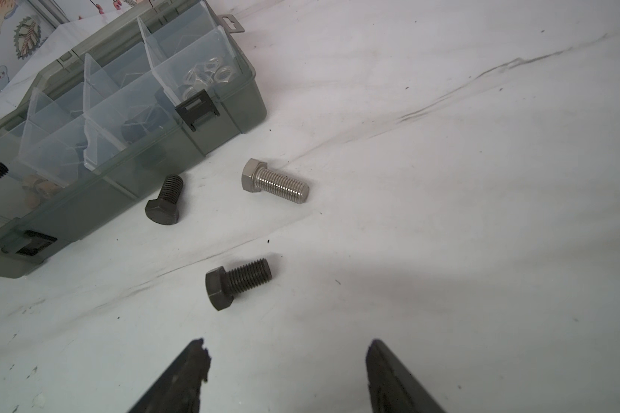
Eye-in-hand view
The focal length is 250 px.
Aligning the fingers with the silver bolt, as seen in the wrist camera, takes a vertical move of 22 millimetres up.
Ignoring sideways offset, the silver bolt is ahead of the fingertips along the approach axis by 113 millimetres.
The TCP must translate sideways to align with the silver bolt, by 4 millimetres to the left.
